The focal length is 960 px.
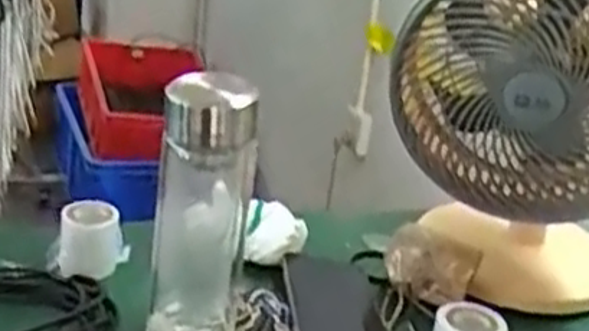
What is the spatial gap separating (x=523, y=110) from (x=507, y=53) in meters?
0.047

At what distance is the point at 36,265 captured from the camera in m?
0.757

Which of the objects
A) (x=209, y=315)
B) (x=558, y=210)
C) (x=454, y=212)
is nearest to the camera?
(x=209, y=315)

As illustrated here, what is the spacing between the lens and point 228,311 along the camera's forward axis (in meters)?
0.728

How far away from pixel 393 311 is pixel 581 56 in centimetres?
25.4

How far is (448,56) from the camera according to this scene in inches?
30.73

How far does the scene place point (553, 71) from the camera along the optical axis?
0.719 meters

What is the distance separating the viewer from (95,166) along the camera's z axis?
245.4 cm

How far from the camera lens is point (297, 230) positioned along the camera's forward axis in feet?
2.788

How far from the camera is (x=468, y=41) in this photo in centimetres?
75.4

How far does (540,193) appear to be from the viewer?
0.836m

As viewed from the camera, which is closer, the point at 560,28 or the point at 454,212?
the point at 560,28

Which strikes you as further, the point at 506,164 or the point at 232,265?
the point at 506,164

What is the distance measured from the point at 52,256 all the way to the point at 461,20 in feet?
1.217

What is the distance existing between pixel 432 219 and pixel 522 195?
0.102 m

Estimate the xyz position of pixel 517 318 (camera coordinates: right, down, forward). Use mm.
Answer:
(189, 130, 811)

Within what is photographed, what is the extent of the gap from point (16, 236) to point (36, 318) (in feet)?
0.309

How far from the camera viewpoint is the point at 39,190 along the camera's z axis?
2.635 m

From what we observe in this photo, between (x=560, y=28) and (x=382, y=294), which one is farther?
(x=382, y=294)

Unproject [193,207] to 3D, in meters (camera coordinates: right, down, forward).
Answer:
(-0.087, 0.037, 0.826)

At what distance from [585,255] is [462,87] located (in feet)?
0.701

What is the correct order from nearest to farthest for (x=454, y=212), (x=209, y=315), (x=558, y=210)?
(x=209, y=315) < (x=558, y=210) < (x=454, y=212)

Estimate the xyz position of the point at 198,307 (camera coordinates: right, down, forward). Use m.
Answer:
(-0.071, 0.105, 0.711)
